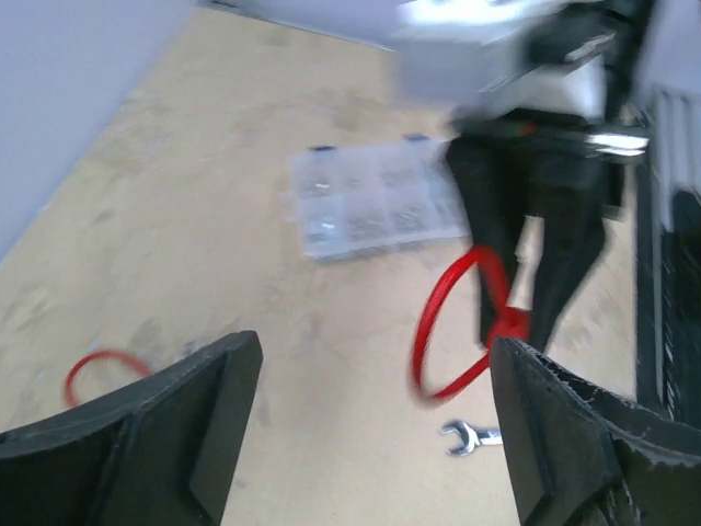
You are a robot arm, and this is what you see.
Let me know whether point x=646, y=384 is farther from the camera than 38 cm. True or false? True.
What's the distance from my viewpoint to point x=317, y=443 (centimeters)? 46.1 cm.
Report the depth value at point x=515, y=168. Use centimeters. 20.2 cm.
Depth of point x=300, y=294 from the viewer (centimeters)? 54.0 cm.
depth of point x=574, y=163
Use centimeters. 17.6 cm.
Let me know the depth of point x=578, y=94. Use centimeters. 16.5 cm.
